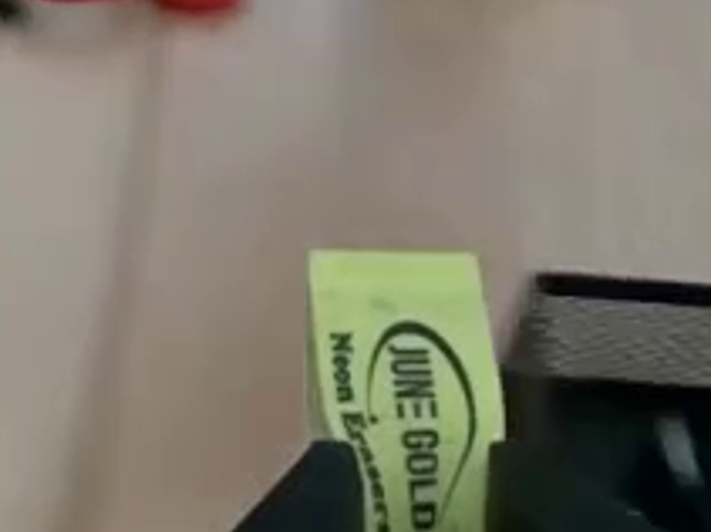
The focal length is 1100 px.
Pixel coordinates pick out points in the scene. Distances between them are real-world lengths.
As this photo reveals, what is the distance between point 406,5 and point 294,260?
0.371 ft

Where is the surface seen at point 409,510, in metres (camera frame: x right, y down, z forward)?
(0.005, 0.021, 0.095)

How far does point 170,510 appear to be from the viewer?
0.200 meters

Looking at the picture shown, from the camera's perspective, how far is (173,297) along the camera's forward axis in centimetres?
23.4

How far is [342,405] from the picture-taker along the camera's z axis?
3.93 inches

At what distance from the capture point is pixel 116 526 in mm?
195

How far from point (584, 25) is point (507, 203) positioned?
0.090m

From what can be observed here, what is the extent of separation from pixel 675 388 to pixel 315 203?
0.316 ft

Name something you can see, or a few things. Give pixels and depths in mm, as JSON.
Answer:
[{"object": "yellow-green eraser", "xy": [402, 462], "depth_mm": 97}]

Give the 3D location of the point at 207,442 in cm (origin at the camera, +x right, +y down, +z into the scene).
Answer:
(-2.9, 3.5, 21.1)

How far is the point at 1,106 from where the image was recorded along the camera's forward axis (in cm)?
26.6

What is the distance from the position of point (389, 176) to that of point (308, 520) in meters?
0.195

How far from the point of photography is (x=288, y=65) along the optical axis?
0.973 feet

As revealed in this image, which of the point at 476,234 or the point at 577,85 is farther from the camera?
the point at 577,85

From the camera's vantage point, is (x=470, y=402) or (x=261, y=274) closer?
(x=470, y=402)

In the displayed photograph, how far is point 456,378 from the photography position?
0.102 m

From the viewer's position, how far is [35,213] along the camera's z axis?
9.59 inches

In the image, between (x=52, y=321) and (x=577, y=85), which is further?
(x=577, y=85)
